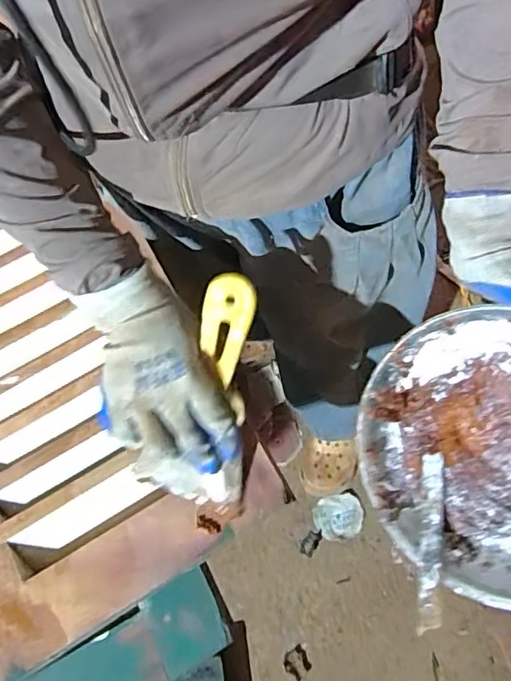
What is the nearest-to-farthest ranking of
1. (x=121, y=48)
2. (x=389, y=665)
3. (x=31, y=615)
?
(x=121, y=48)
(x=31, y=615)
(x=389, y=665)

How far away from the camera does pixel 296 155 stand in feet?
1.298

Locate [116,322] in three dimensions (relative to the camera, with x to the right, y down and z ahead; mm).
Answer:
(-105, -15, 437)

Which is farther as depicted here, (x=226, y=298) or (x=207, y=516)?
(x=207, y=516)

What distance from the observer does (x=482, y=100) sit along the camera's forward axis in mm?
346

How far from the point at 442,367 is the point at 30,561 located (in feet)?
1.269

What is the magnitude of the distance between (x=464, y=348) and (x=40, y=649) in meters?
0.415

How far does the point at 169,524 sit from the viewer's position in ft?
1.608

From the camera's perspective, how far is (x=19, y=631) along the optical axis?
48.2cm

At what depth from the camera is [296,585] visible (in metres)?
1.148

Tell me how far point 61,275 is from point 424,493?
0.333 metres

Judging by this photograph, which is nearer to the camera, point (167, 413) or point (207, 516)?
point (167, 413)

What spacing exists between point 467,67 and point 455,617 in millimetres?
1037

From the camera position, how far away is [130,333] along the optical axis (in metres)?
0.440

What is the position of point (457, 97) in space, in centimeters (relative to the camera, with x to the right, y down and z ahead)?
(13.8, -16.6, 36.0)

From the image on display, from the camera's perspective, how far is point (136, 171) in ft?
1.303

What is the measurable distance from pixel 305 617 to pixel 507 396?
33.28 inches

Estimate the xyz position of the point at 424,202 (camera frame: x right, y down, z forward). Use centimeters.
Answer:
(16.4, -13.4, 52.2)

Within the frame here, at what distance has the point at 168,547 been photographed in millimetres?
483

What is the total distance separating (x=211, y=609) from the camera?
51.1 cm

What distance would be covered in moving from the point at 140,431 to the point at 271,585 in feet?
2.774

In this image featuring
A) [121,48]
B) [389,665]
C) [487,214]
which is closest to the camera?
[121,48]

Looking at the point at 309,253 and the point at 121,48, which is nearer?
the point at 121,48
